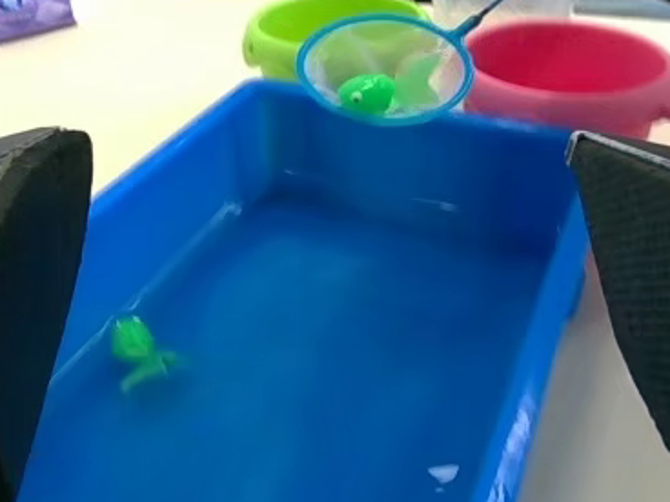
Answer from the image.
[request] Estimate, in the real 3D scene, the distance from point (268,15) to point (157,421). Answer in cm.
[reply] 25.4
[request] If you measured from the camera, would point (281,315) or point (647,402) be closer?
[reply] point (647,402)
[request] Camera-to-point (268,15) range in cm?
[reply] 42.9
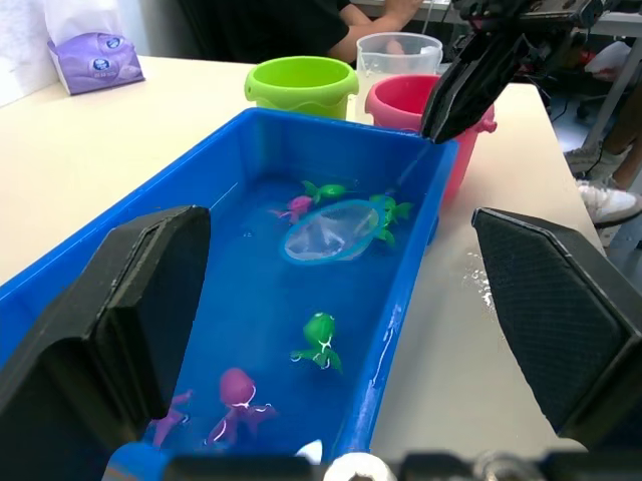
[request] Estimate, in the real 3D scene, the distance from point (111,80) to the pink bucket near (406,99). Answer in cm.
[reply] 52.2
[request] If you measured from the camera, would the pink bucket near (406,99) or point (129,367) be closer?
[reply] point (129,367)
[request] Camera-to-point (445,358) range in cm?
[reply] 24.5
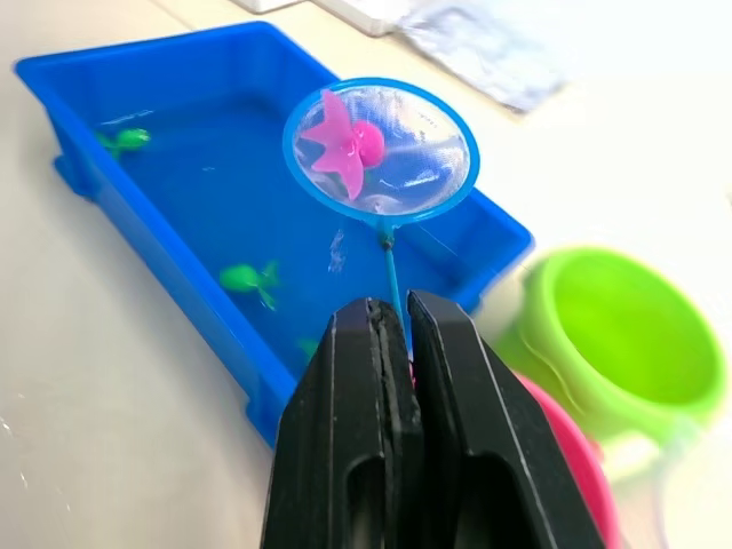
[request] Estimate, in the real 3D scene, the distance from the pink fish near (343,146) to point (476,342). Answer in cm.
[reply] 12.4
[request] If you measured from the camera, would point (571,109) or point (424,161) be closer?
[reply] point (424,161)
[request] Camera-to-point (414,38) range in cm?
[reply] 58.6
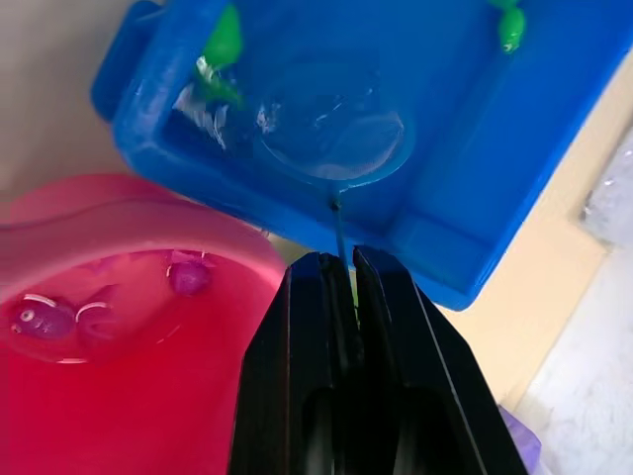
[request] Estimate, in the real 3D scene, the distance from point (598,211) to point (549,166). Answer in cm.
[reply] 31.9
[request] If you measured from the camera, would point (599,233) or point (462,125) be closer?
[reply] point (462,125)
[request] Camera-to-point (549,166) range in cm?
[reply] 21.0
